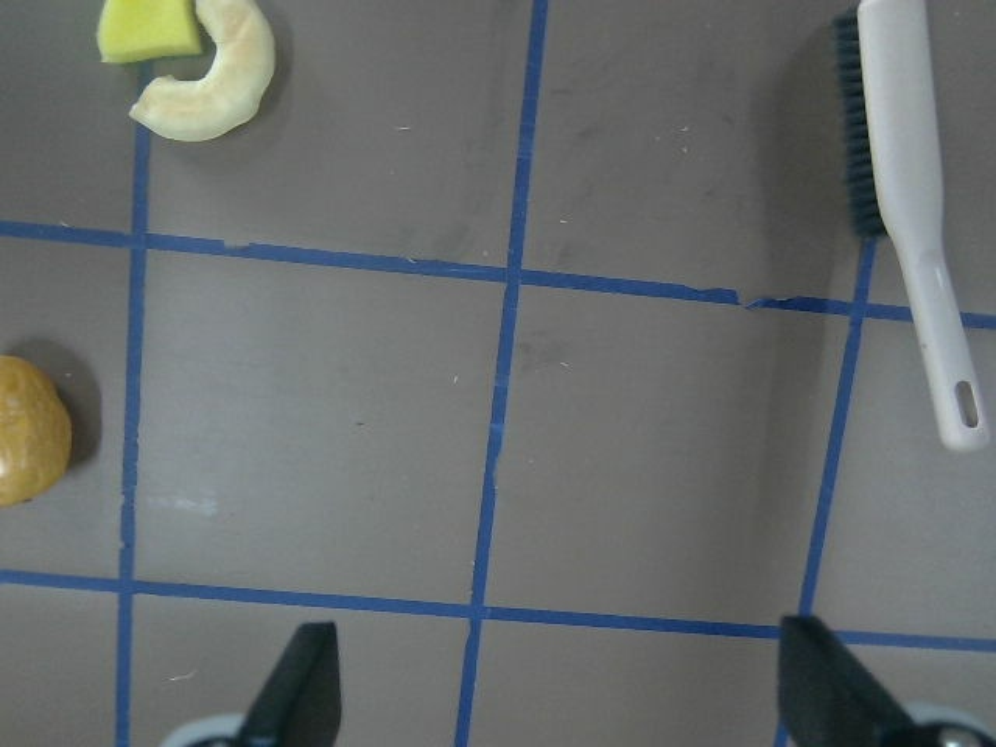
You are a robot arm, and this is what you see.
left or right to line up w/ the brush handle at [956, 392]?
right
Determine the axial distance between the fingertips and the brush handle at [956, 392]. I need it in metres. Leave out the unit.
0.271
